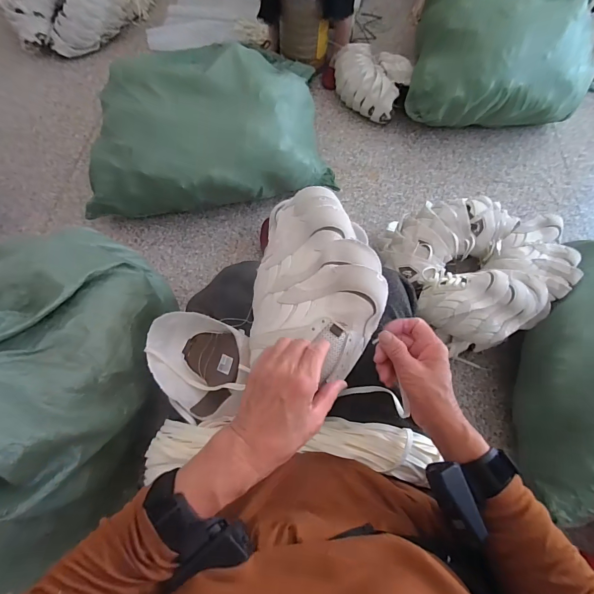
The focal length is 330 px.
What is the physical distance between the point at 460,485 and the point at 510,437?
2.210ft

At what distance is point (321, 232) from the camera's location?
17.69 inches

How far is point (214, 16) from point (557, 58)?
4.353 feet

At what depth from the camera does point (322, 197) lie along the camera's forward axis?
1.561ft

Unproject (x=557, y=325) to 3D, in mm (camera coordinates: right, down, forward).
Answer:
(582, 63, 746)

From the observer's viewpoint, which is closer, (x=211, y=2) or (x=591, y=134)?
(x=591, y=134)

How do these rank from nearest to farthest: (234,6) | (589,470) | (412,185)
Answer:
(589,470) < (412,185) < (234,6)

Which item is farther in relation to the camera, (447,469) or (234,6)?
(234,6)

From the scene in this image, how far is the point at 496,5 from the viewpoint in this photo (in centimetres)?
96.3

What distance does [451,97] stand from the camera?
1.11 m

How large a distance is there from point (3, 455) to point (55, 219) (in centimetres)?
91.7

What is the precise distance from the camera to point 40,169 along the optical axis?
1.14m

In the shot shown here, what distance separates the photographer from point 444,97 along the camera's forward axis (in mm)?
1118

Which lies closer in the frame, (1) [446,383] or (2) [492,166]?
(1) [446,383]

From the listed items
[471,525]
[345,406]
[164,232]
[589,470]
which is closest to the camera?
[471,525]

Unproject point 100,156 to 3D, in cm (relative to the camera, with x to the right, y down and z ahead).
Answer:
(-54.4, -38.9, 92.8)

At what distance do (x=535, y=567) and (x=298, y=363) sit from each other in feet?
0.91

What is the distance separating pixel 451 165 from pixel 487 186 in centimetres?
15.1

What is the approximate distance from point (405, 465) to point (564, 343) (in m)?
0.55

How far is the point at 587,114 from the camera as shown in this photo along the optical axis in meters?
1.34

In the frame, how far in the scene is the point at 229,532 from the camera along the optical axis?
286 mm

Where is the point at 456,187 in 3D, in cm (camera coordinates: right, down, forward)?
(56.5, -38.9, 118.8)

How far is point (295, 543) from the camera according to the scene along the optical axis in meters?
0.30
